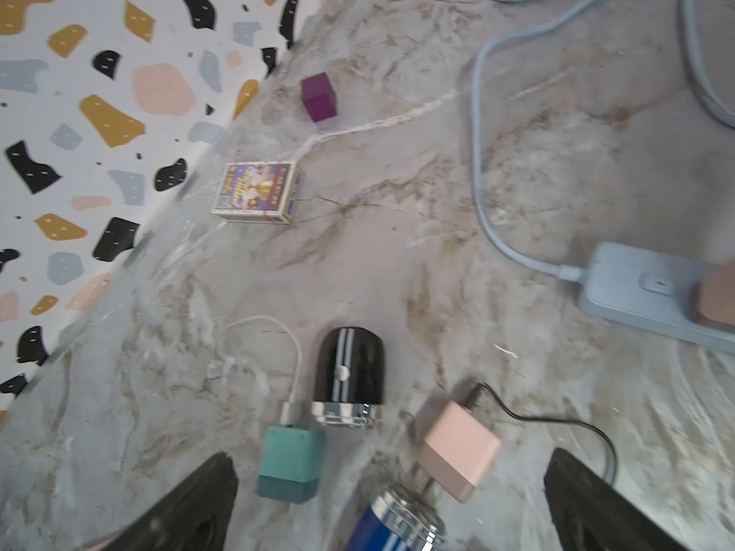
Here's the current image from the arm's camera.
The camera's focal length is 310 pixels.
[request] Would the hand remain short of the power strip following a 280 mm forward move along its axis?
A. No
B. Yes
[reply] A
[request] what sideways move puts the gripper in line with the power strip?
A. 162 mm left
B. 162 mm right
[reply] B
